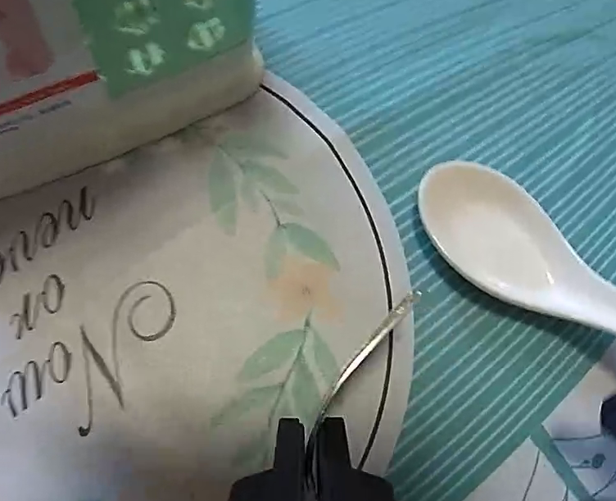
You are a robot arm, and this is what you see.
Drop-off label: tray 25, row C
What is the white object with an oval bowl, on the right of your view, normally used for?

Scooping up soup or food

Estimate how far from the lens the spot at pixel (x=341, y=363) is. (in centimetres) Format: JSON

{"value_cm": 14.8}

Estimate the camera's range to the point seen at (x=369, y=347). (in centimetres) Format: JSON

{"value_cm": 14.9}

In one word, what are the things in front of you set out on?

Table

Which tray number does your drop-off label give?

The label gives tray 25.

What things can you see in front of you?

White spoon, thin metal utensil, floral placemat, package

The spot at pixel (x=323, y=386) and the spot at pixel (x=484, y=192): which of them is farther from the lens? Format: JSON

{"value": "spot at pixel (x=484, y=192)"}

